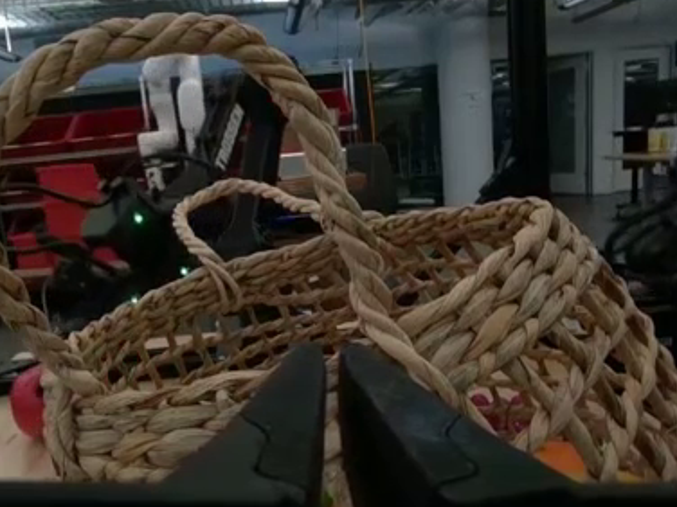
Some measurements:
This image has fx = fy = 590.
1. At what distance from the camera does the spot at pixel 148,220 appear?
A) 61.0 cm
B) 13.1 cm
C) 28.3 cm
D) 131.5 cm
A) 61.0 cm
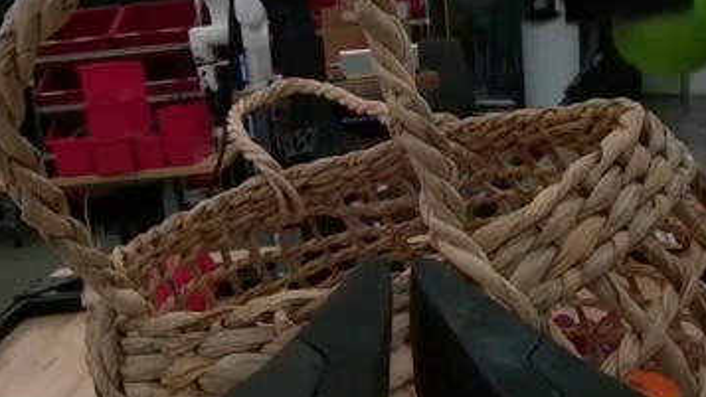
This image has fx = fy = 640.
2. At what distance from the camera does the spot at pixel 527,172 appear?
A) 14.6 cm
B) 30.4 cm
B) 30.4 cm
